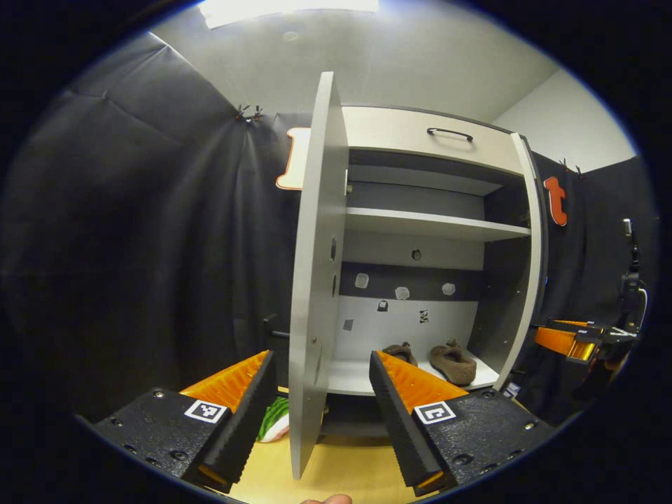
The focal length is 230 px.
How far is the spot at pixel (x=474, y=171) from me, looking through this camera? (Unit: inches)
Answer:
I'd say 17.1 inches.
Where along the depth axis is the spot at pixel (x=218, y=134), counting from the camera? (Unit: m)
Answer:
It's roughly 0.636 meters from the lens.
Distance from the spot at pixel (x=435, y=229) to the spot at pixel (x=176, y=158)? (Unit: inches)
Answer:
They're about 28.5 inches apart.
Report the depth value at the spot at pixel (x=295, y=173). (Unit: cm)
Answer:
The camera is 79.9 centimeters from the spot at pixel (x=295, y=173).
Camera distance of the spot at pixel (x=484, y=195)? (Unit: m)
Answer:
0.620 meters or so.
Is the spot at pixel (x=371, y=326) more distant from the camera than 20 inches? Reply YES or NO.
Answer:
YES
